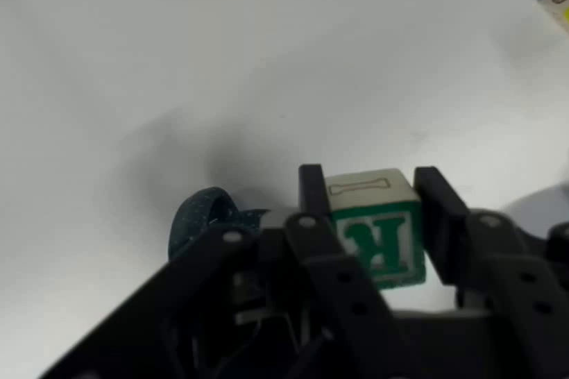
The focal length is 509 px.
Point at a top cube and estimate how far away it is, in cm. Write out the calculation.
Position in the image: (381, 247)
Edges: (369, 171), (388, 289)
Apparent size = sqrt((388 - 369)^2 + (289 - 171)^2) = 120 px
Physical size: about 4.0 cm
Depth = focal length * physical size / apparent size = 509 * 4.0 / 120 = 17.0 cm
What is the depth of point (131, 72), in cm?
31.1
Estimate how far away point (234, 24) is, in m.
0.295
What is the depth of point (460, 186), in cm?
33.7
